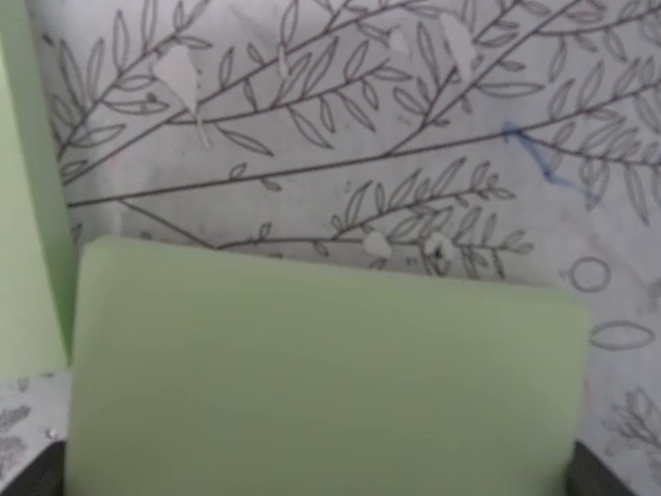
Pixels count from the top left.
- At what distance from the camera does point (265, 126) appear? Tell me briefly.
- About 9.1 cm.
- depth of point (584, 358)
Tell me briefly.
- Point (584, 358) sits about 8.9 cm away.
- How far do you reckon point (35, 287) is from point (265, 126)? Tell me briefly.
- Around 4.4 cm.
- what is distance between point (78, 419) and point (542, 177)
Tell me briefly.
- I'd say 8.0 cm.
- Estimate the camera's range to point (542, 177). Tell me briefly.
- The camera is 9.4 cm from point (542, 177).
